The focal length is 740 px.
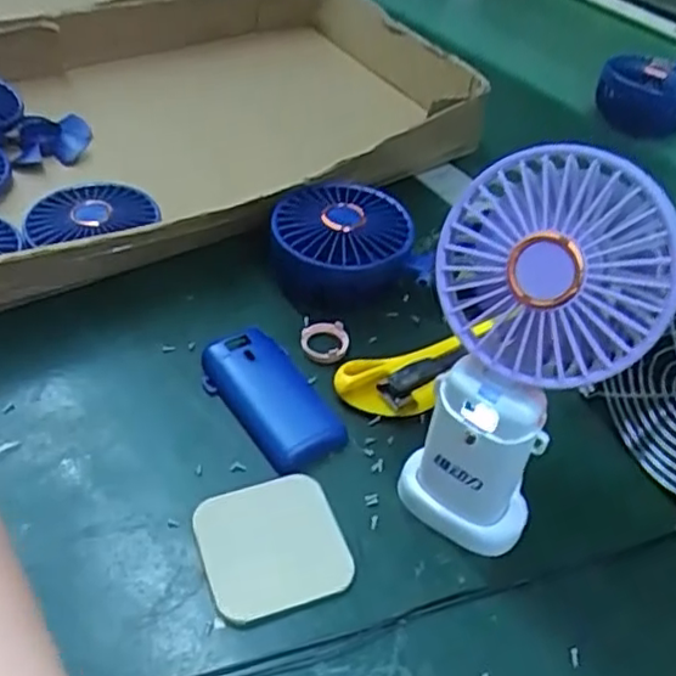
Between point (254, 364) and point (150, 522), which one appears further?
point (254, 364)

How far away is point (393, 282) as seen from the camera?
464mm

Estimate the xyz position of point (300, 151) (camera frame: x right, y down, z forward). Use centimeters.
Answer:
(-4.4, -22.0, 87.1)

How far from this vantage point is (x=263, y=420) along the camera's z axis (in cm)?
39.0

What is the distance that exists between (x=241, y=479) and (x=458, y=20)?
37.23 inches

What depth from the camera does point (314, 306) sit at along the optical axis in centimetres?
46.4

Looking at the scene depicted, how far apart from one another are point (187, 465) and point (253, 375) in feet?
0.201

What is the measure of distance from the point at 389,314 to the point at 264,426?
0.125m

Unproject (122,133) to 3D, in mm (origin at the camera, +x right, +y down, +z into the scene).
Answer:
(-224, -213, 764)

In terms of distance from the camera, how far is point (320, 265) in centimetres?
43.8

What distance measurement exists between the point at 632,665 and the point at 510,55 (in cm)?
102.1

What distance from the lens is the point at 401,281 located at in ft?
1.528

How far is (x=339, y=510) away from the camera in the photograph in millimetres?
363

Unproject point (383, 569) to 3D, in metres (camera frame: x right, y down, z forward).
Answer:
(0.021, 0.108, 0.345)

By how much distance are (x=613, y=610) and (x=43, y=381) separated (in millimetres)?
316

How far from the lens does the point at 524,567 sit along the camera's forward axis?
35.2 cm

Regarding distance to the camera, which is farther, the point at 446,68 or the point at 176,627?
the point at 446,68

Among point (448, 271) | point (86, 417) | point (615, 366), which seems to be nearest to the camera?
point (615, 366)

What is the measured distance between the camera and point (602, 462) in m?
0.406

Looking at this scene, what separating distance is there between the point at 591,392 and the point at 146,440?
24.9 centimetres

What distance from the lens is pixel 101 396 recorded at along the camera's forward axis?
404 mm

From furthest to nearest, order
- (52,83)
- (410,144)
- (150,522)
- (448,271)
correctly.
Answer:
(52,83) > (410,144) > (150,522) > (448,271)

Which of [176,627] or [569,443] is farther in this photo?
[569,443]
